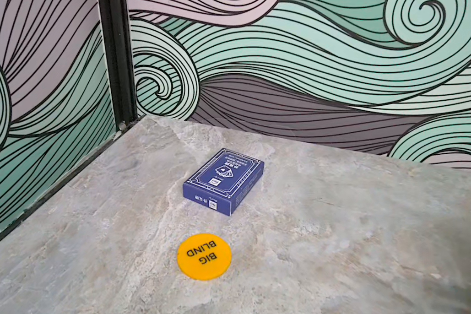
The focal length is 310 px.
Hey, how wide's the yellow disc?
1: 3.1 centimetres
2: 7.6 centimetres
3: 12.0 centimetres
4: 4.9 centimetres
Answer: 4
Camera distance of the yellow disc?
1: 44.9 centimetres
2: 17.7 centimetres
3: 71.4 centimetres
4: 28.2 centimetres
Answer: 4
